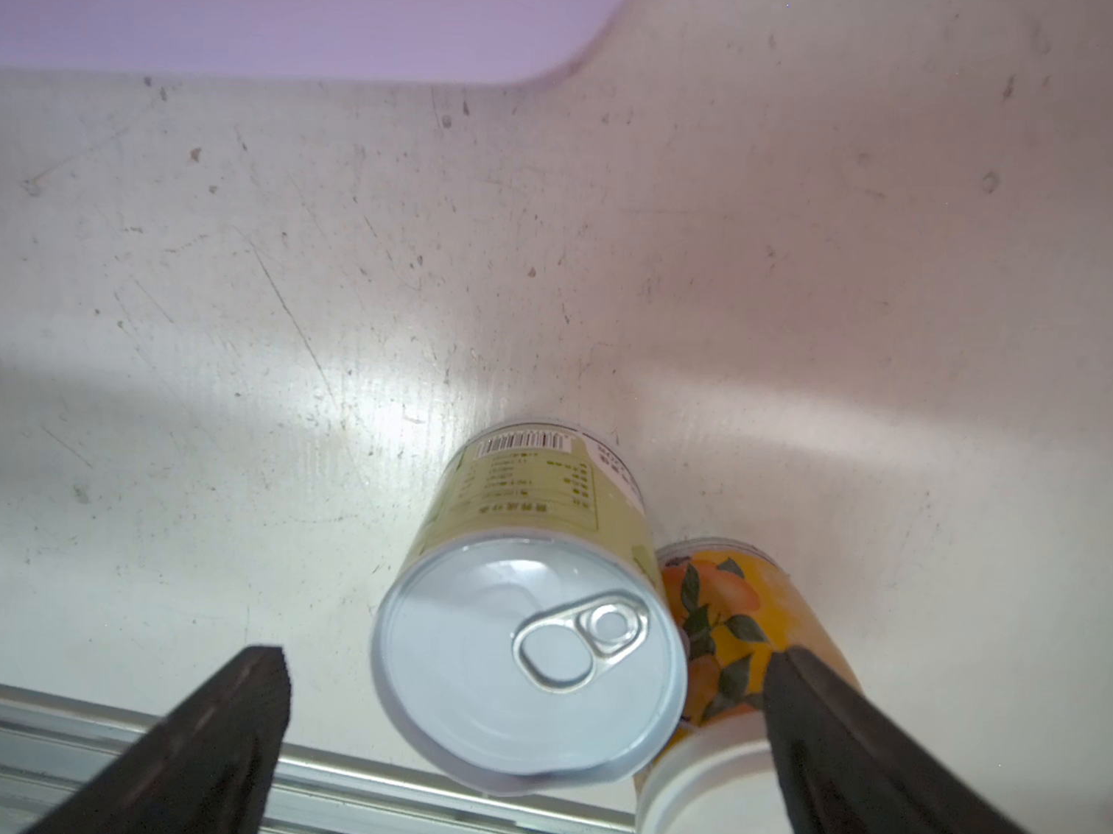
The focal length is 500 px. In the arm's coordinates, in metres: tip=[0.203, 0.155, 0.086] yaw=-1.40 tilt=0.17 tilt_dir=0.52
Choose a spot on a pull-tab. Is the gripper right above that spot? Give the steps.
Pull-tab: at (599, 628)
Going straight down, the gripper lands at: (546, 604)
Error right in the picture ≈ 0.012 m
Error up in the picture ≈ -0.005 m
Picture right, in the arm's axes = (cos(yaw), sin(yaw)) = (cos(-1.40), sin(-1.40)) = (0.170, -0.985)
Picture up, in the arm's axes = (-sin(yaw), cos(yaw)) = (0.985, 0.170)
Move = error right × picture right + error up × picture up = 0.012 × (0.170, -0.985) + (-0.005) × (0.985, 0.170) = (-0.003, -0.013) m
Target = tip + move = (0.203, 0.155) + (-0.003, -0.013) = (0.200, 0.142) m
Length of the move = √((-0.003)² + (-0.013)²) = 0.013 m
Lined up (within 0.02 m)? 0.013 < 0.02, so yes
